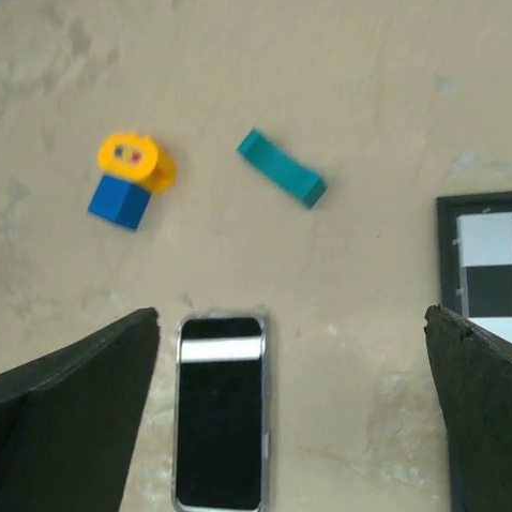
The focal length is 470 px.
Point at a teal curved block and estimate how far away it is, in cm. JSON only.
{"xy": [299, 180], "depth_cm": 36.5}
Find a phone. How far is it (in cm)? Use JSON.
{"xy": [220, 473], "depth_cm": 34.6}
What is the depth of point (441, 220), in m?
0.33
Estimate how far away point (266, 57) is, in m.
0.42
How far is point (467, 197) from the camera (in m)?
0.33
